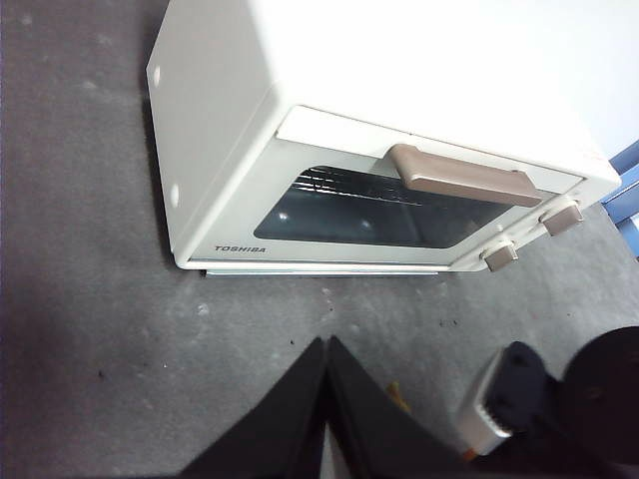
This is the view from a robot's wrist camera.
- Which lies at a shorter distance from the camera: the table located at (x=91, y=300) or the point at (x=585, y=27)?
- the table located at (x=91, y=300)
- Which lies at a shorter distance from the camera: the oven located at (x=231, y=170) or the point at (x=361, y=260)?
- the oven located at (x=231, y=170)
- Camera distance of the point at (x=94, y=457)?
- 26.9 centimeters
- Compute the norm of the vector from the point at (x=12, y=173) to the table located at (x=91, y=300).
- 11.4 centimeters
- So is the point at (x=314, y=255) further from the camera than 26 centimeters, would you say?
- yes
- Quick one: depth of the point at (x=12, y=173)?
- 33.2 centimeters
